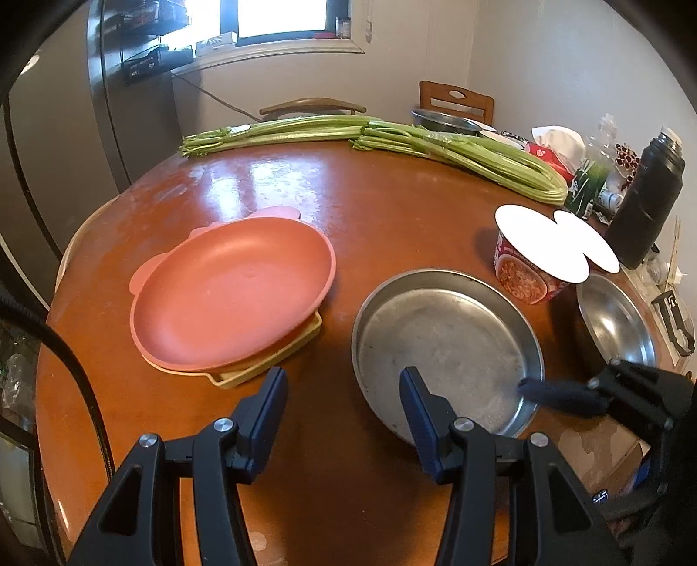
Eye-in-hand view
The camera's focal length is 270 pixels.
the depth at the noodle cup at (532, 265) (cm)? Looks like 17.8 cm.
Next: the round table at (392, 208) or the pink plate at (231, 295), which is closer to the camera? The pink plate is nearer.
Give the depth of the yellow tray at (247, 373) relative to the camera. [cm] About 13.5 cm from the camera.
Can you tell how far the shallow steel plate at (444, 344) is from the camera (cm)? Maybe 16.9 cm.
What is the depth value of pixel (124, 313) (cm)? About 18.5 cm.
